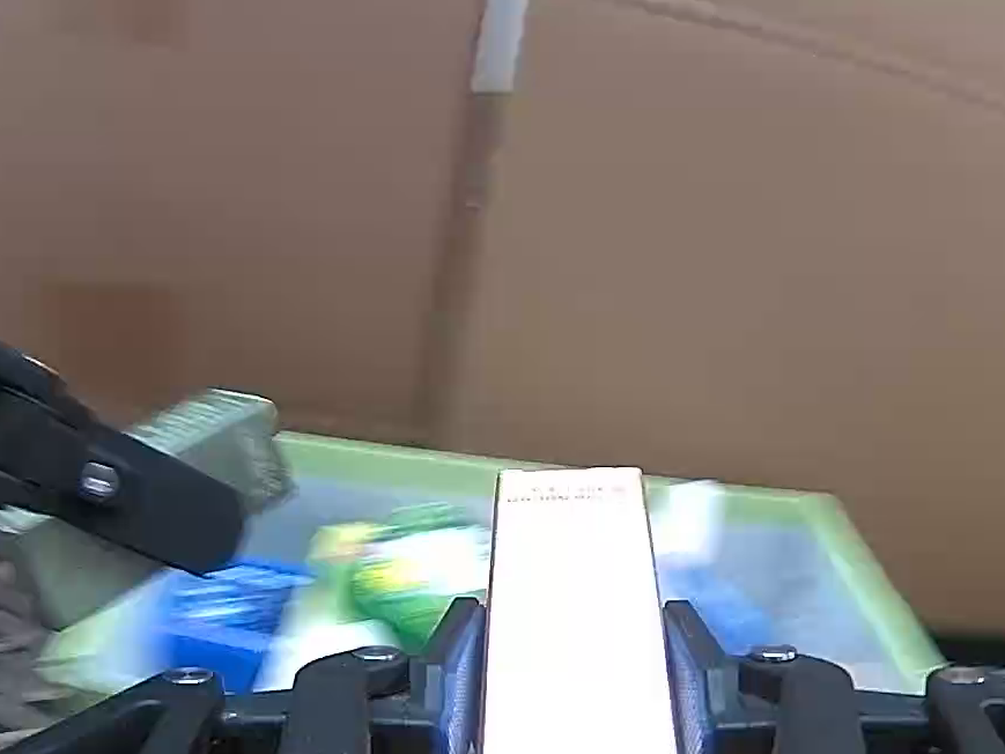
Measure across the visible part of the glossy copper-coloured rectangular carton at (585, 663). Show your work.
Physical size ≈ 2.3 cm
Edges: (485, 663), (666, 663)
Apparent size = 666 − 485 = 181 px
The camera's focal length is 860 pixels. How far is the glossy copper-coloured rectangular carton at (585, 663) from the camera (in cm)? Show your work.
Depth = focal length × physical size ÷ apparent size = 860 × 2.3 ÷ 181 = 10.9 cm
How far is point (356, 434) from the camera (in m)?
0.391
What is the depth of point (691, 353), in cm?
37.9
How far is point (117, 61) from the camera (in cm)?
32.1
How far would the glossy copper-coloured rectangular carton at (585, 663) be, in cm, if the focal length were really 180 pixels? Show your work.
Depth = focal length × physical size ÷ apparent size = 180 × 2.3 ÷ 181 = 2.3 cm
